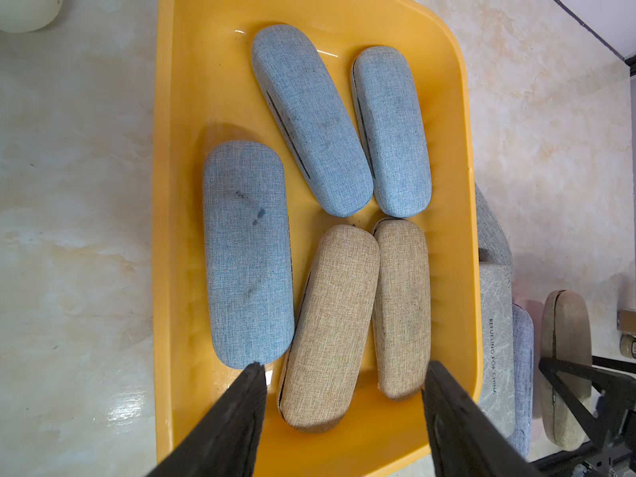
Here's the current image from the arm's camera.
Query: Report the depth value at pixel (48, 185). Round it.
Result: Its depth is about 19 centimetres.
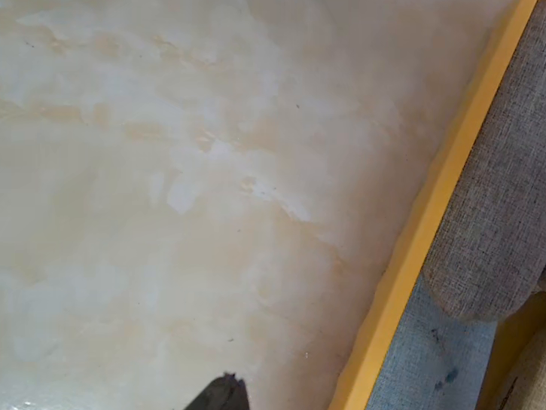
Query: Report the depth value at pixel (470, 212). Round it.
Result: Its depth is about 21 centimetres.
